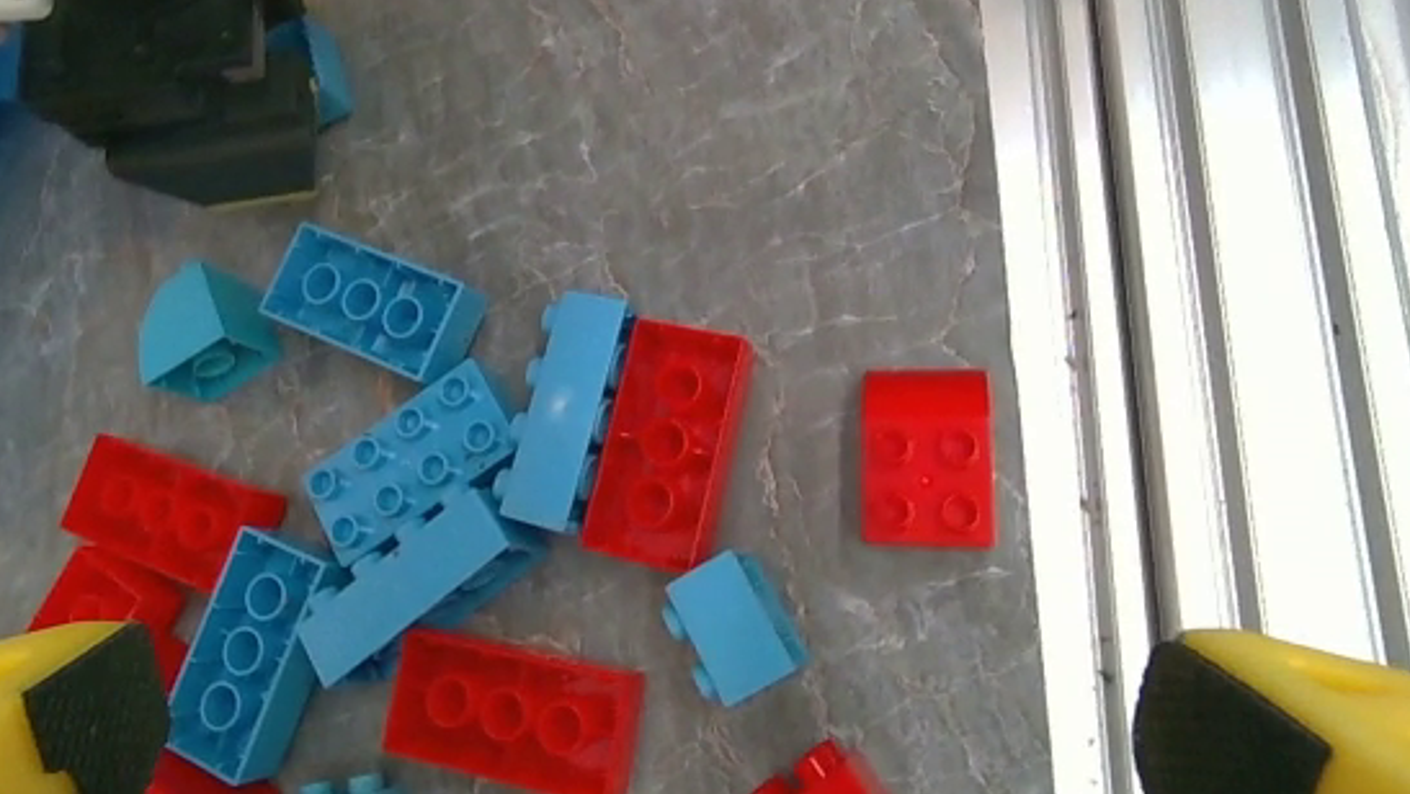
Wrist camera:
If the image is split into two equal columns numbered 0 and 1 from the left, which holds the blue bricks at (367, 300), column 0 or column 1?
[A] column 0 [B] column 1
A
To get rid of the blue bricks at (367, 300) with a single half-width crop, which side should I cut away, left or right?
[A] left [B] right
A
